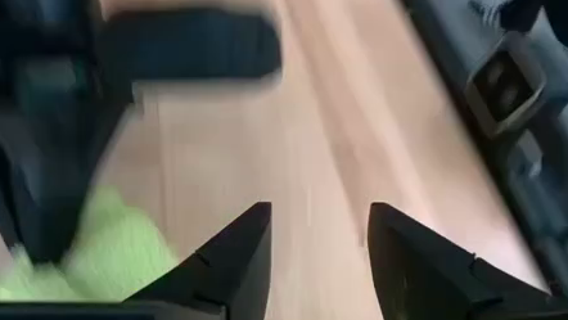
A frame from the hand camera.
By my estimate, the spot at x=404, y=199 is 23.3 cm from the camera.
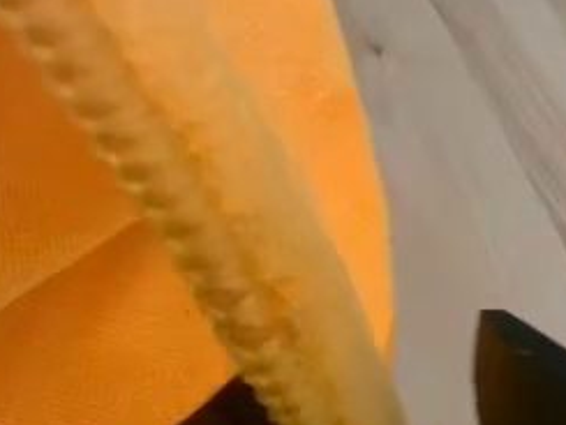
By my estimate, the spot at x=398, y=262 is 22.7 cm from the camera.
